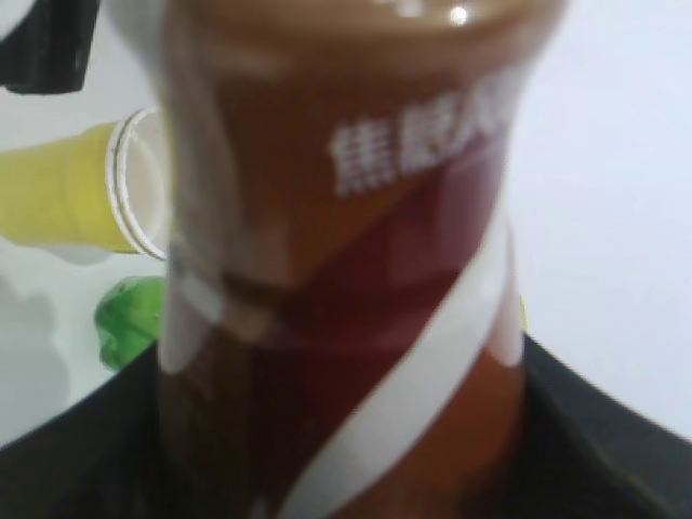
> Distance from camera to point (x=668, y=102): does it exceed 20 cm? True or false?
True
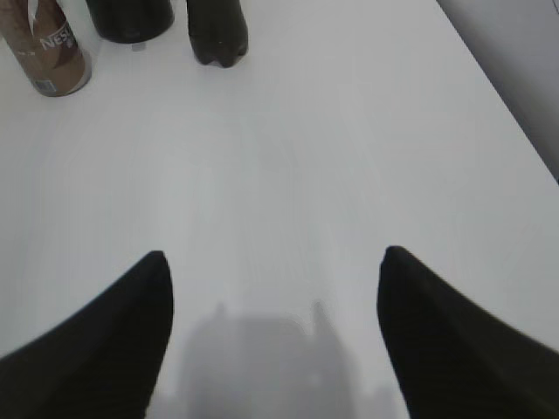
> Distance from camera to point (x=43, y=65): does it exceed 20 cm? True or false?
True
